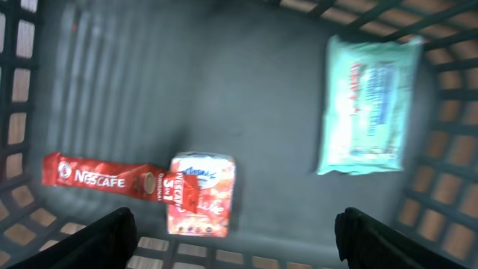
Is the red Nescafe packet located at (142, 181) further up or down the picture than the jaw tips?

Up.

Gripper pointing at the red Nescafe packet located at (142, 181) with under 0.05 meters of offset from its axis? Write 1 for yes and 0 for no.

0

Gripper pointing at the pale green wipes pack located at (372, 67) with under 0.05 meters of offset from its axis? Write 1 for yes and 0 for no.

0

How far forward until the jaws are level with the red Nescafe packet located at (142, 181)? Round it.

10 centimeters.

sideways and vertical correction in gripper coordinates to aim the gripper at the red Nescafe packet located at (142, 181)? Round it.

9 centimeters left, 6 centimeters down.

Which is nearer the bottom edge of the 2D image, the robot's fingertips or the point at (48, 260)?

The point at (48, 260).

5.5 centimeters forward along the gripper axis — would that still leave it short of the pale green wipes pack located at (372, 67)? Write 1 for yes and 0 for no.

1

